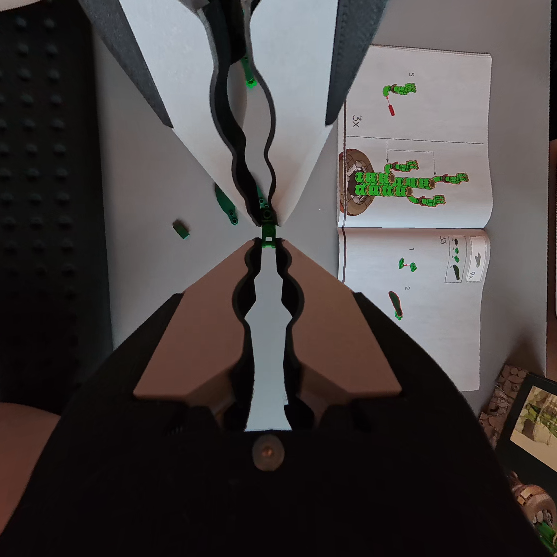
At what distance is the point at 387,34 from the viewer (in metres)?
0.28

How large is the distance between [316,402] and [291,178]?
0.09 meters

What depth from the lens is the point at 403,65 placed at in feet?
0.94

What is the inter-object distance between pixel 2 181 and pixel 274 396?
1.088 feet

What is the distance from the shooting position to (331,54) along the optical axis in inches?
3.05

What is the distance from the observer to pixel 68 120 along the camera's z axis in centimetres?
23.1

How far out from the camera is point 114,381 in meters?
0.07

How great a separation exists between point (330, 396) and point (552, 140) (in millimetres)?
460

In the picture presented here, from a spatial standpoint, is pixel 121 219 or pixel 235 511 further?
pixel 121 219

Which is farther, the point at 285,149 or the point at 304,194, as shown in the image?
the point at 304,194

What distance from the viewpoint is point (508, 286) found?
0.33 m

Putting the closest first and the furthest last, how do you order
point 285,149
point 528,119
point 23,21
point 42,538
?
point 42,538, point 285,149, point 23,21, point 528,119

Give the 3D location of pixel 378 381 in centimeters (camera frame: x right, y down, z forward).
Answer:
(2.5, 2.5, 6.9)

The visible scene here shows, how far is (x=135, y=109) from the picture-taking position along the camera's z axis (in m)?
0.26

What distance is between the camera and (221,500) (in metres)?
0.05

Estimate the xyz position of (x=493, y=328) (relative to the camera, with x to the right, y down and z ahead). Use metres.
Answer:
(0.257, 0.059, 0.332)

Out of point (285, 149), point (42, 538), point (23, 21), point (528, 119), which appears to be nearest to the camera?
point (42, 538)

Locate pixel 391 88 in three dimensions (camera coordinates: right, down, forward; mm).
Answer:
(123, -208, 287)

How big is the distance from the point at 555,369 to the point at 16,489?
1.769ft

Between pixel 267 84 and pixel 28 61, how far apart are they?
0.28 m

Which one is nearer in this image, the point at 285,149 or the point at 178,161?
the point at 285,149

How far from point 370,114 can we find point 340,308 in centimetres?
28.5

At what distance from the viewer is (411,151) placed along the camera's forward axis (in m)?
0.30
